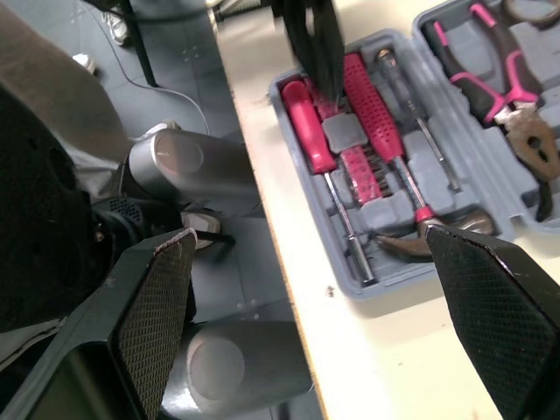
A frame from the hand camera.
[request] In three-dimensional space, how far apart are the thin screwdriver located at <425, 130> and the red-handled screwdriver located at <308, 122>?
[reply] 9.1cm
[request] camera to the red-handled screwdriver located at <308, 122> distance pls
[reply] 28.0cm
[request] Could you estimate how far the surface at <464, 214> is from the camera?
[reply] 23.5cm
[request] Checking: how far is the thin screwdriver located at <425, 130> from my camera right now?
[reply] 25.6cm
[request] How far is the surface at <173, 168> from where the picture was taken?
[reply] 39.4cm
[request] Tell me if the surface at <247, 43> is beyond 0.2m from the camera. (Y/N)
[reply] Y
